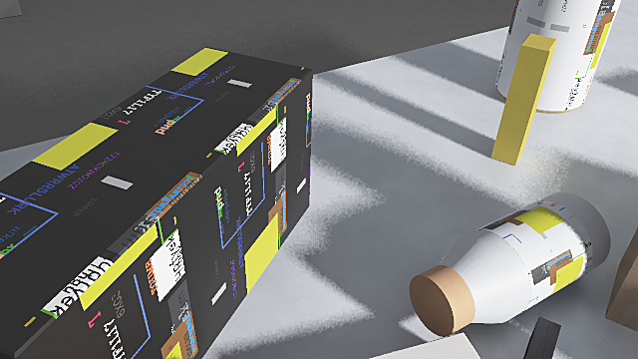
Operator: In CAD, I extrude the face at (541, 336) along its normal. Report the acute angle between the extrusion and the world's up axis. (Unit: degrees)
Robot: 0
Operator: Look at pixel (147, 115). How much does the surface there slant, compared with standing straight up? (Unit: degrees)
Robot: 90
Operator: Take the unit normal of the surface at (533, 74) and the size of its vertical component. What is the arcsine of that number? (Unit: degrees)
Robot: 0
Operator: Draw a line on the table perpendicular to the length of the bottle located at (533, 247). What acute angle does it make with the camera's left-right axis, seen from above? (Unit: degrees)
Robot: 56
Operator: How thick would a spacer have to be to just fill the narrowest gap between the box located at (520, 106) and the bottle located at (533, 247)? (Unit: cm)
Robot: 7
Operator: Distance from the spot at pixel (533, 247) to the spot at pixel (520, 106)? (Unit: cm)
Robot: 14
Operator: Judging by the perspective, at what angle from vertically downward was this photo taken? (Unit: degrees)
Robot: 53
